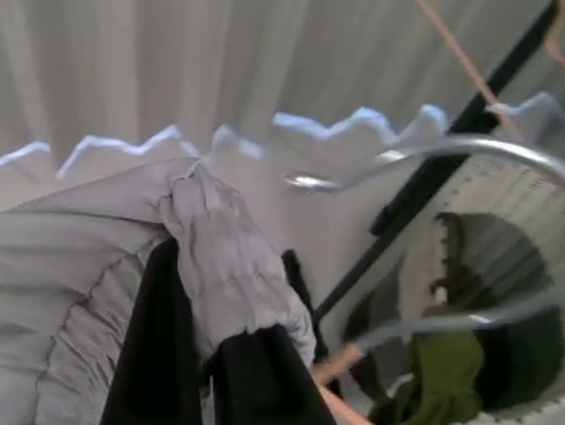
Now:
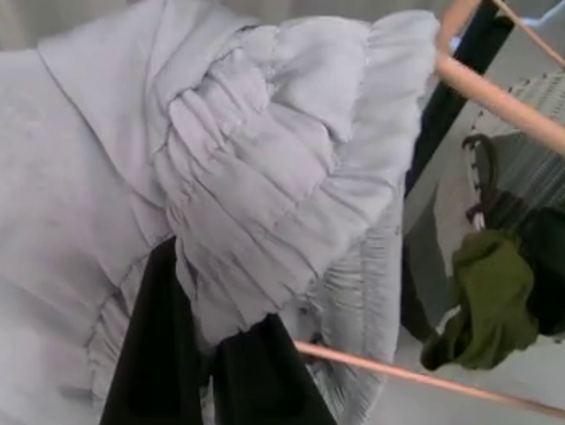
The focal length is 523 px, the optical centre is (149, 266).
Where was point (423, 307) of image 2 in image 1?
[377, 370]
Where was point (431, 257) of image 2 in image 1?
[391, 324]
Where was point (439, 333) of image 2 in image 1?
[390, 396]
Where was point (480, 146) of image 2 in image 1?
[451, 222]
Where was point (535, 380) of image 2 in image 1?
out of view
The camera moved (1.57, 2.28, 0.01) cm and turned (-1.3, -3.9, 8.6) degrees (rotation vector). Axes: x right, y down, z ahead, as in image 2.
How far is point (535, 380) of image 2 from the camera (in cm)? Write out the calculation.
Same point in image 1: out of view, so can't triangulate
Depth ≈ 113.1 cm
